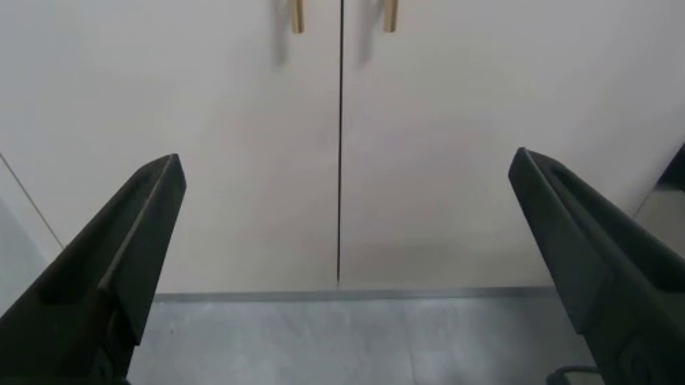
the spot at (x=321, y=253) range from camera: 62.5 cm
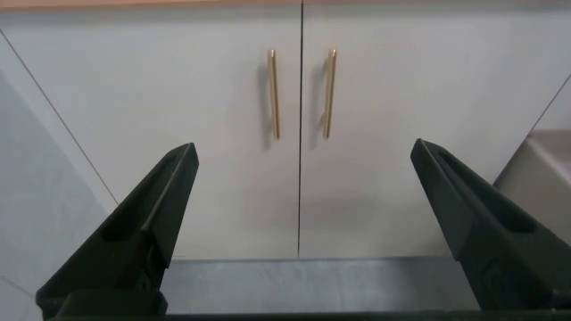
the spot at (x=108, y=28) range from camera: 36.0 cm
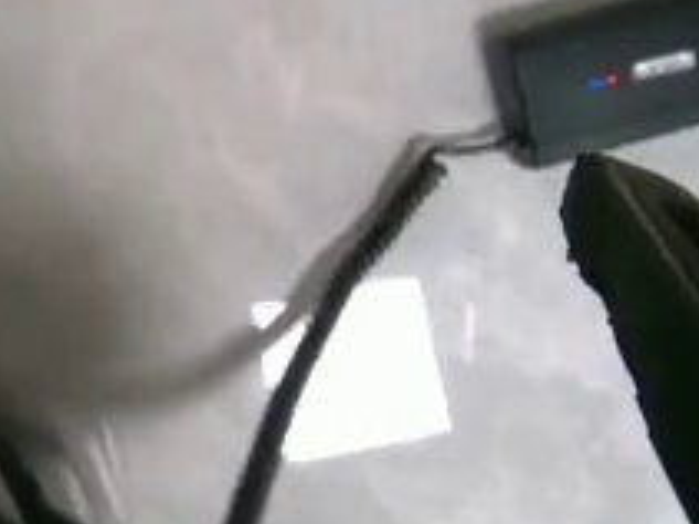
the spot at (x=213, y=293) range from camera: 80.6 cm
